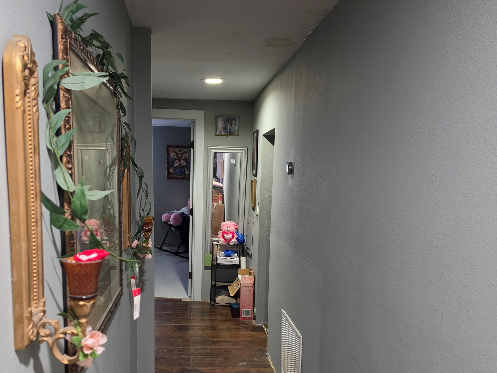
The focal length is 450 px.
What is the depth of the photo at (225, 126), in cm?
495.9
